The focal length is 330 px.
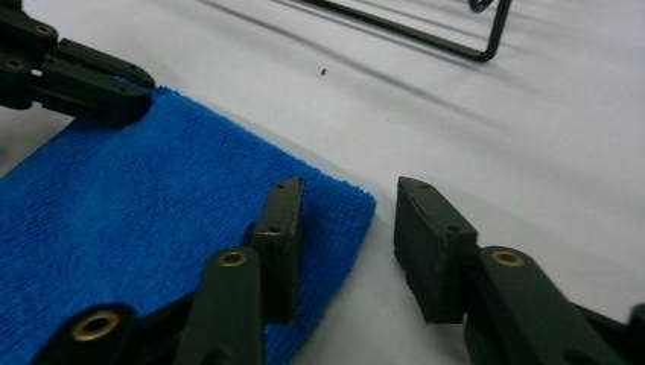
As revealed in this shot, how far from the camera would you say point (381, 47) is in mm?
155

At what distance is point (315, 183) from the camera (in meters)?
0.100

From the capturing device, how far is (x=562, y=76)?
12.6 centimetres

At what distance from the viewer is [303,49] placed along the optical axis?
167 mm

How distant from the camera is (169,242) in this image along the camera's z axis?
0.103 meters

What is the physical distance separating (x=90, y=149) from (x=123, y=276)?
8.0 cm

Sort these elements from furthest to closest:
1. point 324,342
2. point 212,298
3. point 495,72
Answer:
1. point 495,72
2. point 324,342
3. point 212,298

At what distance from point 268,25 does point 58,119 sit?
0.133 meters

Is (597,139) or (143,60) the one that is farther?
(143,60)

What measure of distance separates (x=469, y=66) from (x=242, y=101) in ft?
0.338

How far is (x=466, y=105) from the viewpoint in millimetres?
129

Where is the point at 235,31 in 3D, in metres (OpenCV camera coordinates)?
(-0.050, -0.087, 0.189)

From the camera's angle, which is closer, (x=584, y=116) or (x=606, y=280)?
(x=606, y=280)

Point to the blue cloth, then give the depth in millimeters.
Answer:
(154, 199), 116 millimeters

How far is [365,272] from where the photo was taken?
0.335 feet

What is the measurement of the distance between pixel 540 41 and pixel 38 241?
218 mm

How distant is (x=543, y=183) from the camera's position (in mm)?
108

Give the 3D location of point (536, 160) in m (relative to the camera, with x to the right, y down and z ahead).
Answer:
(0.073, -0.007, 0.113)
